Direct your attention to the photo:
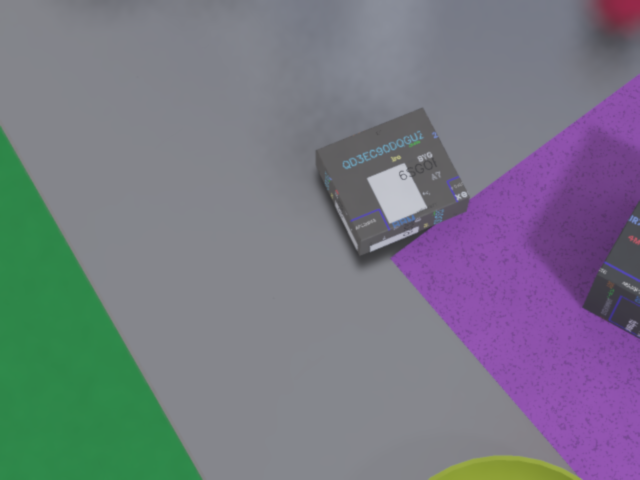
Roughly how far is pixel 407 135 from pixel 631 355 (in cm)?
21.5

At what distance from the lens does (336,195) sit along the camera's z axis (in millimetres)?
1107

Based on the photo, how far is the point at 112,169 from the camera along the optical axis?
1.14m

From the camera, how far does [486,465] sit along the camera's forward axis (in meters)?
1.02

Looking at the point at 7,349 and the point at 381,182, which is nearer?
the point at 381,182

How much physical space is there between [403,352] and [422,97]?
0.19m

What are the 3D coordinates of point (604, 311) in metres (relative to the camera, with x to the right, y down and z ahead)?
(0.191, 0.048, 1.082)

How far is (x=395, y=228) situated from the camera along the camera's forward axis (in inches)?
43.07

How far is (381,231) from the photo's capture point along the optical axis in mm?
1090

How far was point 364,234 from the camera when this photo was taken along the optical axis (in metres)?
1.09

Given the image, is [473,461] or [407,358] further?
[407,358]

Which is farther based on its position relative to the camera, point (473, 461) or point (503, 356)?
point (503, 356)

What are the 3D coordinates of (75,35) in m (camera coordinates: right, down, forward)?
(-0.179, -0.150, 1.179)

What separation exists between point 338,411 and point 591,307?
0.18 metres

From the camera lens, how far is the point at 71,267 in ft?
6.15

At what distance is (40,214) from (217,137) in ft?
2.61

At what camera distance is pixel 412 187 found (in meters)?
1.10
